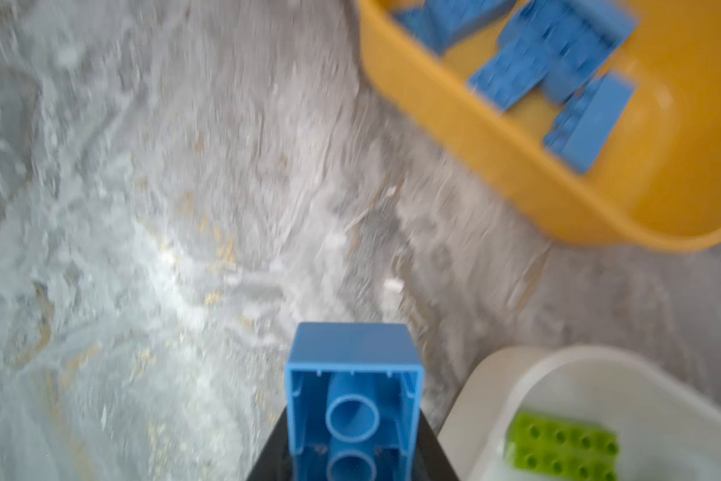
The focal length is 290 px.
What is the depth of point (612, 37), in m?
0.190
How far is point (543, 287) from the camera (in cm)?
20.2
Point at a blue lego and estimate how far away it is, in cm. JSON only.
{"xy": [586, 121], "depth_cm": 17.8}
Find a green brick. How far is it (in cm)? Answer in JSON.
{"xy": [572, 450], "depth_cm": 17.9}
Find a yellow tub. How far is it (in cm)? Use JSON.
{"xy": [675, 184], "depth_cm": 18.6}
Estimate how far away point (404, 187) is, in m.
0.208
